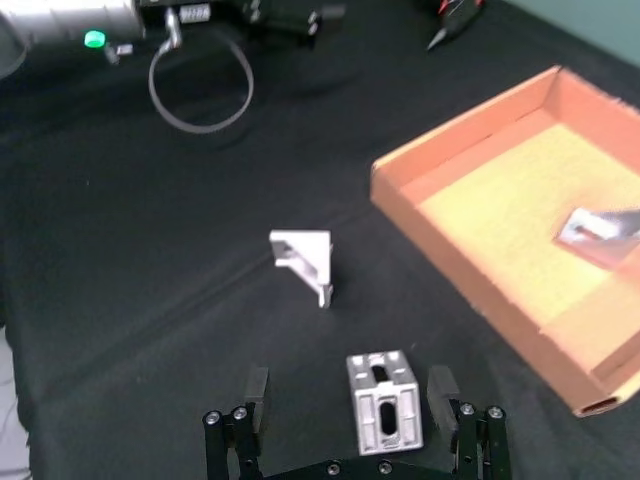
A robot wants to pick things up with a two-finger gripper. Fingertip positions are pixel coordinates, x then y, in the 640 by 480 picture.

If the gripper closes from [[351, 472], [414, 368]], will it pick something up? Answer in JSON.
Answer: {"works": false, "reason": "slips"}

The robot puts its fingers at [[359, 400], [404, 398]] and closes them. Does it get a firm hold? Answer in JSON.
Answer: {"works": false, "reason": "too_narrow"}

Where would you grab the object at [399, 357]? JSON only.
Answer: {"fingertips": [[333, 404], [430, 394]]}

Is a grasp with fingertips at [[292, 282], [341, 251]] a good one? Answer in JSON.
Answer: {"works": true}

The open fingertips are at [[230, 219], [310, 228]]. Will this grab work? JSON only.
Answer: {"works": false, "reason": "misses"}

